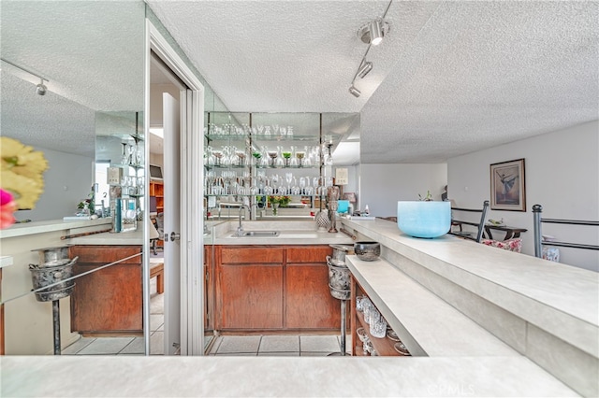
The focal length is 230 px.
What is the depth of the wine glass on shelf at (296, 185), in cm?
305.1
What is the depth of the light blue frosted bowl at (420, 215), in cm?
126.3
